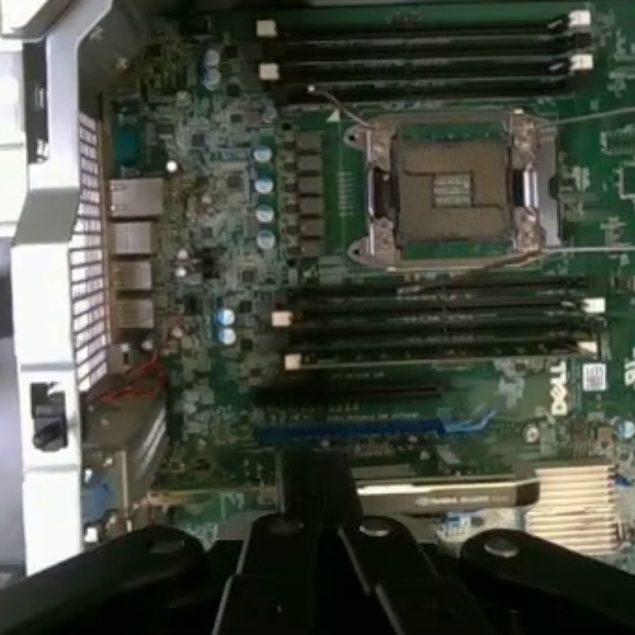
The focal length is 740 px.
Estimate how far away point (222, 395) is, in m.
0.363
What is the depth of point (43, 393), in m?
0.207
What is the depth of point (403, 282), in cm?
36.1
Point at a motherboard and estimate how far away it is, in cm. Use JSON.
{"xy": [427, 241], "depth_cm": 35.8}
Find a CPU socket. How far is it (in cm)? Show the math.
Pixel: (459, 198)
Opposite edges: (367, 193), (548, 187)
Apparent size = √((548 - 367)² + (193 - 187)²) = 181 px
Actual size ≈ 8.8 cm
Depth = focal length × actual size / apparent size = 740 × 8.8 / 181 = 36.0 cm
